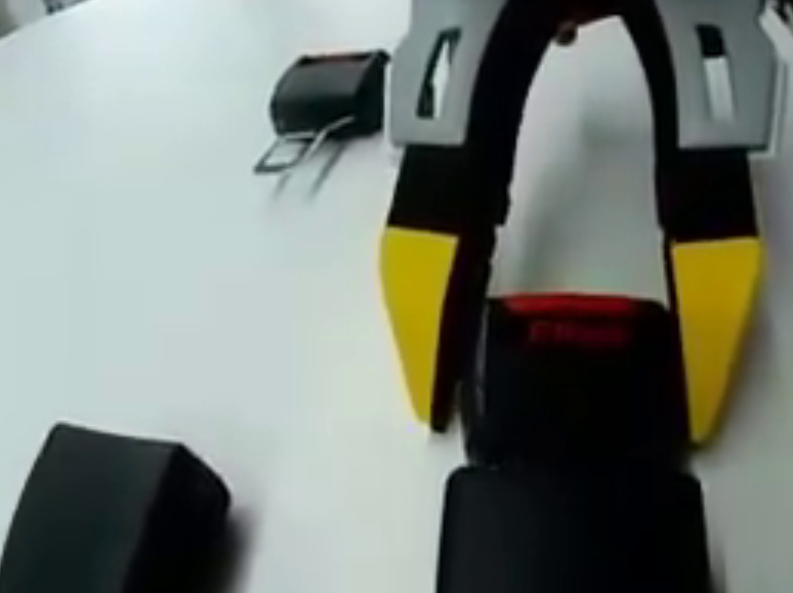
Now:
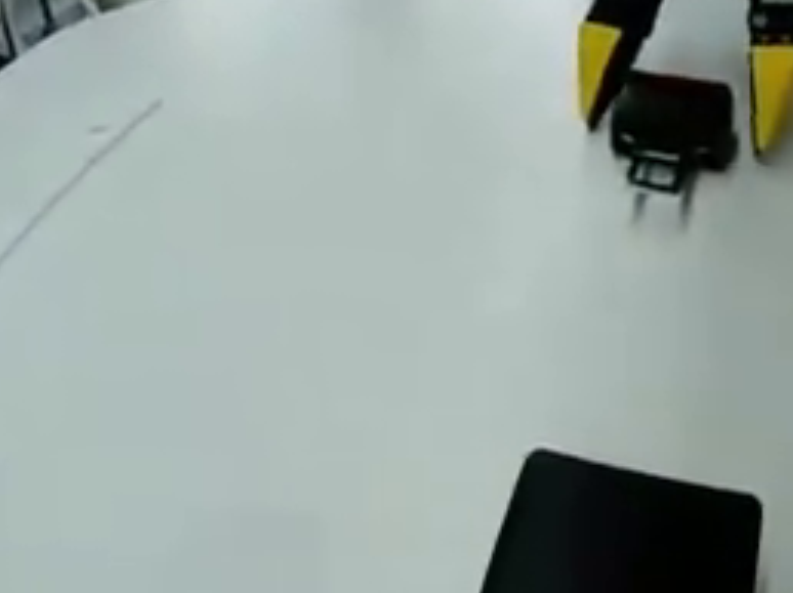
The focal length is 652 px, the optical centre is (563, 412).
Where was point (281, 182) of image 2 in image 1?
[35, 208]
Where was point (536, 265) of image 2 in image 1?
[180, 247]
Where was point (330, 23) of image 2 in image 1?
[126, 44]
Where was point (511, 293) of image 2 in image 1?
[153, 276]
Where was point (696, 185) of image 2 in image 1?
[348, 144]
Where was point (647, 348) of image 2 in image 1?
[237, 306]
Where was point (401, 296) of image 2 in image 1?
[80, 294]
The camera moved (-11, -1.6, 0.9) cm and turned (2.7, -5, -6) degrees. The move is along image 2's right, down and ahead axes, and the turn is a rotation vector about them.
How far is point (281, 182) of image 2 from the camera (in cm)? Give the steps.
Same point in image 1: (35, 208)
Lens distortion: too large to triangulate
Estimated depth ≈ 25.8 cm
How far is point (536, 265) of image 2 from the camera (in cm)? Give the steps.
Same point in image 1: (180, 247)
Lens distortion: too large to triangulate
Estimated depth ≈ 21.6 cm
